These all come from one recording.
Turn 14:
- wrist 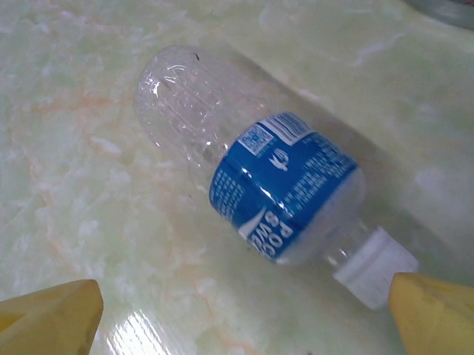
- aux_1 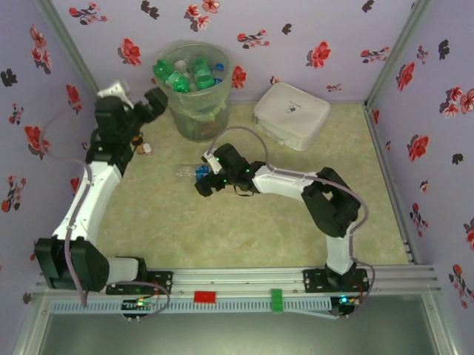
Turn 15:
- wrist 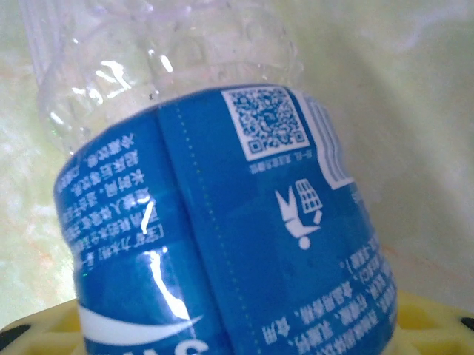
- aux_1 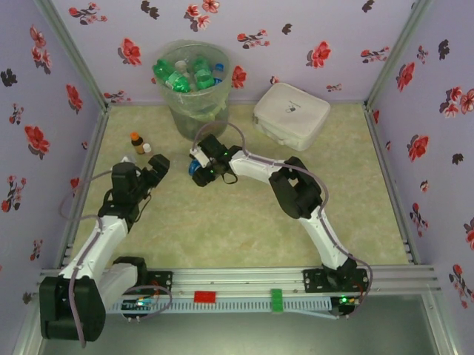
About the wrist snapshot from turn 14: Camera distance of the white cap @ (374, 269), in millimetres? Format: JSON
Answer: {"value_mm": 115}
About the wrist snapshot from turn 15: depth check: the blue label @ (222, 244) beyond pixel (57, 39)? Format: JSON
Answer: {"value": false}
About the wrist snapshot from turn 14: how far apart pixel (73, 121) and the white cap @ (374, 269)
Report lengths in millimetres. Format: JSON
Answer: {"value_mm": 234}
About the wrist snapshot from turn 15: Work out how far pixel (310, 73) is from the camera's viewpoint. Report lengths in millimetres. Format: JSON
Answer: {"value_mm": 104}
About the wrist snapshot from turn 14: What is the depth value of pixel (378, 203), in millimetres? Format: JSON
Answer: {"value_mm": 166}
